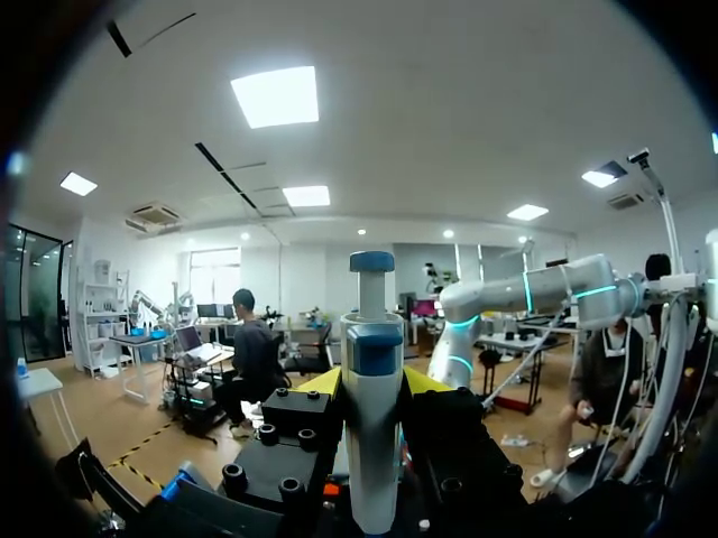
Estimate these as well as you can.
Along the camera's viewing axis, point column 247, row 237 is 428.9 centimeters out.
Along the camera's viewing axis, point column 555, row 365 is 277.7 centimeters out.
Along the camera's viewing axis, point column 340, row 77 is 115.1 centimeters out.
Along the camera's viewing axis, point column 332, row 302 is 520.1 centimeters out.
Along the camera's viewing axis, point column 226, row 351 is 195.0 centimeters out.
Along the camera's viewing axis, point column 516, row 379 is 269.2 centimeters out.
